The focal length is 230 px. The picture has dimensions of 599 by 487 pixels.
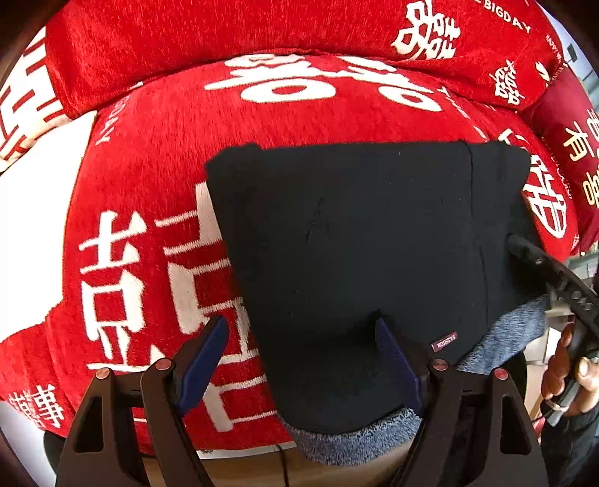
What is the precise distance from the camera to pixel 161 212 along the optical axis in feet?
0.547

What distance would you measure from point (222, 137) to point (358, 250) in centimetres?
17.3

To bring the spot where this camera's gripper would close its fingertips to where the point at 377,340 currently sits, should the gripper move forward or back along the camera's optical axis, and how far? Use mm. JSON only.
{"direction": "back", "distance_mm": 21}

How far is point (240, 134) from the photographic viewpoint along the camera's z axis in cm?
20.0

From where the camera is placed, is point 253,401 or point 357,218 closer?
point 357,218

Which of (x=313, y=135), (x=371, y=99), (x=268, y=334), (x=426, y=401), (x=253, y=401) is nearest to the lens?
(x=426, y=401)

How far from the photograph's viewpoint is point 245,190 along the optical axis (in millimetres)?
125

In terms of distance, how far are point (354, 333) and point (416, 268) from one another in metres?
0.054

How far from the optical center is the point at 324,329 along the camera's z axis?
11.8 cm

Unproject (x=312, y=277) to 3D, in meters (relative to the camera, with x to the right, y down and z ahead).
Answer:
(0.006, 0.012, 0.120)

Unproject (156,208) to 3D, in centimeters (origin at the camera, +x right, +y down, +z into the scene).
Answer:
(-12.3, -4.0, 16.7)

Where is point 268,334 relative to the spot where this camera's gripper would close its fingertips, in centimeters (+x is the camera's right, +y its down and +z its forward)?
(-1.7, 0.8, -1.2)

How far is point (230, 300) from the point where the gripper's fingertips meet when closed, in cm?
5.5

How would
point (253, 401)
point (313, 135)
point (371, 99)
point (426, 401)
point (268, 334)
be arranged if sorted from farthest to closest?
1. point (371, 99)
2. point (313, 135)
3. point (253, 401)
4. point (268, 334)
5. point (426, 401)

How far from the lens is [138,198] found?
0.553 feet

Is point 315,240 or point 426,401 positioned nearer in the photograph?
point 426,401

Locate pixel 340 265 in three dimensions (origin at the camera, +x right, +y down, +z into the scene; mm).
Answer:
(21, 5, 122)

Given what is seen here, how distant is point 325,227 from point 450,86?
0.542 metres

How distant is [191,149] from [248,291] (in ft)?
0.526

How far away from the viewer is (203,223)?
0.548 ft

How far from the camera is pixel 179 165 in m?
0.183

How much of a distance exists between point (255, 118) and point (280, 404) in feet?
0.829

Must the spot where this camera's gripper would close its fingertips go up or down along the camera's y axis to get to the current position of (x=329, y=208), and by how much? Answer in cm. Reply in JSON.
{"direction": "up", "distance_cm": 6.0}

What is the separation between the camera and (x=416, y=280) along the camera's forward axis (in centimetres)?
12.7

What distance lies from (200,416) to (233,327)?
88 mm

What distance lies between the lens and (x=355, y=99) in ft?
0.795

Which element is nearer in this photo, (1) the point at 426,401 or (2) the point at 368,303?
(1) the point at 426,401
